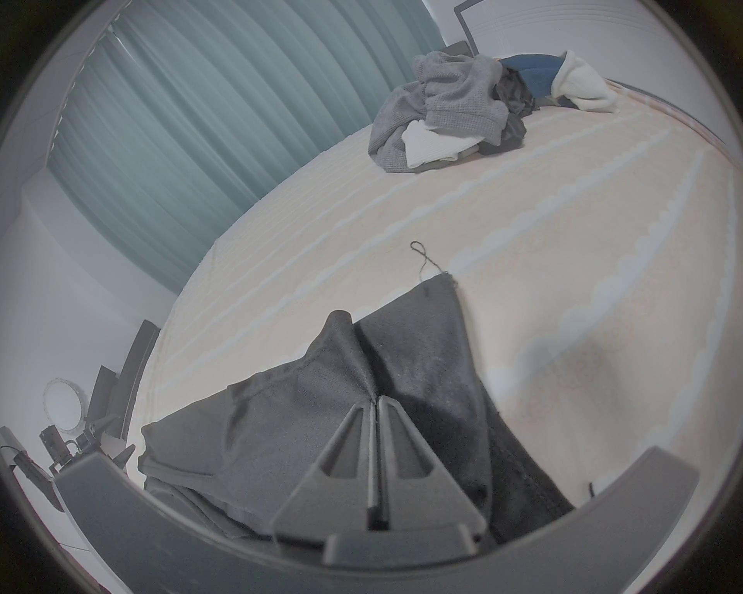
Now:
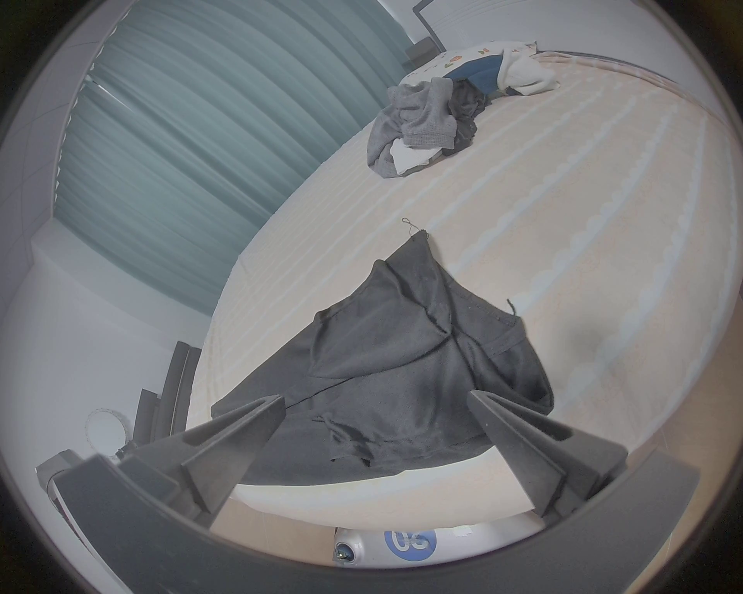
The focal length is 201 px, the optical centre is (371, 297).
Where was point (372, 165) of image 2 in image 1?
[374, 153]
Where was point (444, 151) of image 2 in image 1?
[482, 146]
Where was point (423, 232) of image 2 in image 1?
[446, 278]
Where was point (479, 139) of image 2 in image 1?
[532, 142]
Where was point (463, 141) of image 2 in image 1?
[513, 138]
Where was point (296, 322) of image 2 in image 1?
[224, 366]
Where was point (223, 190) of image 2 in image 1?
[213, 165]
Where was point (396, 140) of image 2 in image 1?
[413, 123]
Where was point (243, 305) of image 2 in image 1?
[196, 305]
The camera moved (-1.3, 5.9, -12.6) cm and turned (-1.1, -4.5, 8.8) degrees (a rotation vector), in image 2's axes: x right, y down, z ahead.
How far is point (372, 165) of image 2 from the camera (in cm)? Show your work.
Same point in image 1: (374, 153)
Lens distortion: too large to triangulate
Depth by eye ≈ 43.5 cm
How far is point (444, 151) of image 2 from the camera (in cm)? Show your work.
Same point in image 1: (482, 146)
Lens distortion: too large to triangulate
Depth by eye ≈ 29.5 cm
